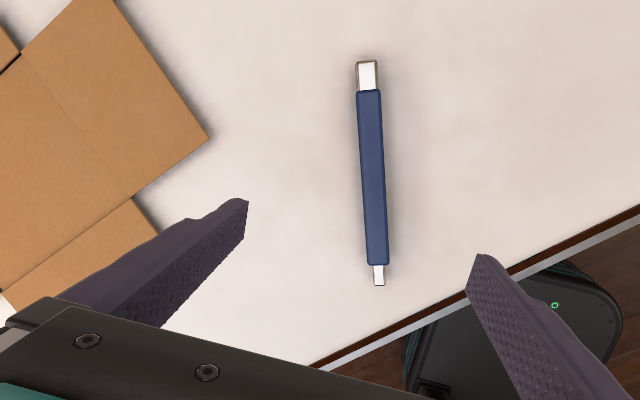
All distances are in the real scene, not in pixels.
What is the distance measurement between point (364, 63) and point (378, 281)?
168 millimetres

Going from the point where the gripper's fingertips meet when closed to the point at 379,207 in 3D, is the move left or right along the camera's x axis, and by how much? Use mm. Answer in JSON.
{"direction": "right", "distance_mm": 25}

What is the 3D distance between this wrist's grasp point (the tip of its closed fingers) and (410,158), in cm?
10.4

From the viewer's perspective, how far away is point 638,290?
117.2 centimetres

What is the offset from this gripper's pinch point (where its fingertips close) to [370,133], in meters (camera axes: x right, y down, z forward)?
(0.016, -0.074, 0.056)

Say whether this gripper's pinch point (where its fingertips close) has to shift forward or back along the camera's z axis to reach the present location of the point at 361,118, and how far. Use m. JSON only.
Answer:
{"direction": "forward", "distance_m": 0.054}

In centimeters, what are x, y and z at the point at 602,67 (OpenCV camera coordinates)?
(19.2, -9.0, 24.6)

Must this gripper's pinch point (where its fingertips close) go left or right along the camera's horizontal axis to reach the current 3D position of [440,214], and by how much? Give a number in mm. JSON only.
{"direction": "right", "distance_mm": 75}

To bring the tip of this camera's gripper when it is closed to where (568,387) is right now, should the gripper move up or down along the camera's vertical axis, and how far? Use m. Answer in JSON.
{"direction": "down", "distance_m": 0.029}

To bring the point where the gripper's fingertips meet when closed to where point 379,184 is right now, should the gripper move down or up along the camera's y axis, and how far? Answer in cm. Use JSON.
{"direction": "up", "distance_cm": 3.7}

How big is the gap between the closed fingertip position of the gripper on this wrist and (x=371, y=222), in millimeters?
75

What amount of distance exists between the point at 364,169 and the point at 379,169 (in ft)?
0.036

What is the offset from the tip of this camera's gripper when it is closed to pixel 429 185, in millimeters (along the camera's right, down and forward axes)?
(64, -37, 75)

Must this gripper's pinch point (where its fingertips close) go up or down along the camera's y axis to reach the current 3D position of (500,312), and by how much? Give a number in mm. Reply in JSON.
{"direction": "down", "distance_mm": 23}

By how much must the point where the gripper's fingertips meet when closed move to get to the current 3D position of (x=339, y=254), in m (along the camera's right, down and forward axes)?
(-0.004, 0.020, 0.099)

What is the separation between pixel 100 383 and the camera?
0.200ft

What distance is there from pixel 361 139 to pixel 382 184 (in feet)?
0.121

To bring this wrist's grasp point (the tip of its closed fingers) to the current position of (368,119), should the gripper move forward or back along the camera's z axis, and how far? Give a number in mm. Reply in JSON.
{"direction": "forward", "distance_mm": 53}

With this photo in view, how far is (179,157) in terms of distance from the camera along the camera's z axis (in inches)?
11.46

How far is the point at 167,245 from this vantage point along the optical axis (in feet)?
0.441
